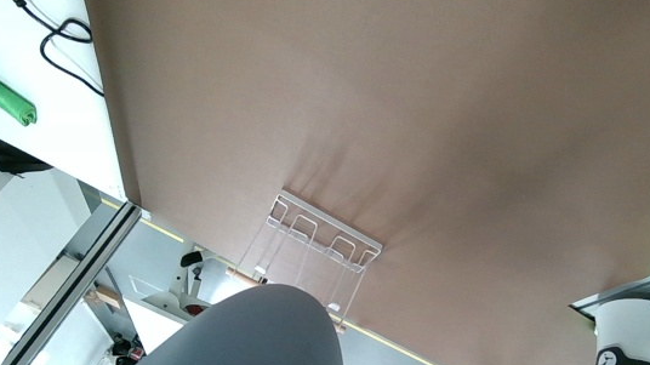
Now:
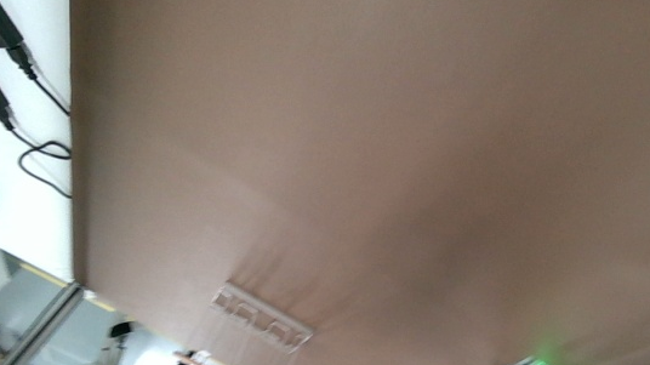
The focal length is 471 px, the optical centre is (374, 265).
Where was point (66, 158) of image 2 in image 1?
[88, 41]
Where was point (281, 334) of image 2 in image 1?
[347, 250]
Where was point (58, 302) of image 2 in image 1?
[115, 223]
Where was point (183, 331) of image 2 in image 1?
[241, 251]
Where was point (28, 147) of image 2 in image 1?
[47, 30]
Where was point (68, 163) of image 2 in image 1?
[92, 46]
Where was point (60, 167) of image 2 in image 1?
[85, 55]
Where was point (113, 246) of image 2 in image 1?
[158, 154]
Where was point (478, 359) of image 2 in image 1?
[586, 277]
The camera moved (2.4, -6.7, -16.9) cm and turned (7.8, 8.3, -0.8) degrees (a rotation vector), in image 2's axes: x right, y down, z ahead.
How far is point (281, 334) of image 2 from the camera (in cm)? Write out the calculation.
In image 1: (347, 250)
Lens distortion: small
Without the rotation = (347, 250) rotated by (-7.8, -8.3, 0.8) degrees = (277, 314)
Shift in y = 314 - 334 = -20 px
Pixels from centre = 314 - 265 = 49 px
Depth = (focal length * move down - pixels from centre * move ahead) / shift = (471 * (-6.7) - 49 * (-16.9)) / (-20) = (-3155.7 - (-828.1)) / (-20) = -2327.6 / (-20) = 116.4 cm
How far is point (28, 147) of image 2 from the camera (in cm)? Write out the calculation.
In image 1: (47, 30)
Lens distortion: small
Without the rotation = (47, 30) rotated by (-7.8, -8.3, 0.8) degrees = (-38, 78)
Shift in y = 78 - 147 = -69 px
Pixels from centre = 78 - 265 = -187 px
Depth = (focal length * move down - pixels from centre * move ahead) / shift = (471 * (-6.7) - (-187) * (-16.9)) / (-69) = (-3155.7 - 3160.3) / (-69) = -6316 / (-69) = 91.5 cm
